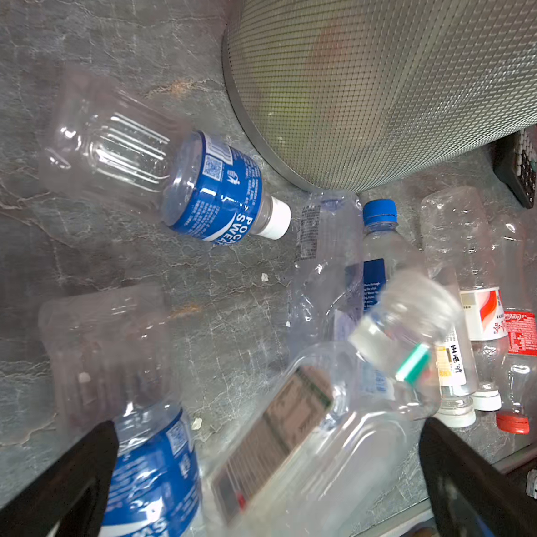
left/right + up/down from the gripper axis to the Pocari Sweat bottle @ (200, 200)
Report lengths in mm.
40 mm to the left; 36 mm up
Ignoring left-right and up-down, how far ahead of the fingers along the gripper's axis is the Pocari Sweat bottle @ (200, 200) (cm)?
around 11.5 cm
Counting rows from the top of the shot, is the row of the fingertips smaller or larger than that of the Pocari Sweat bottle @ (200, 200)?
larger
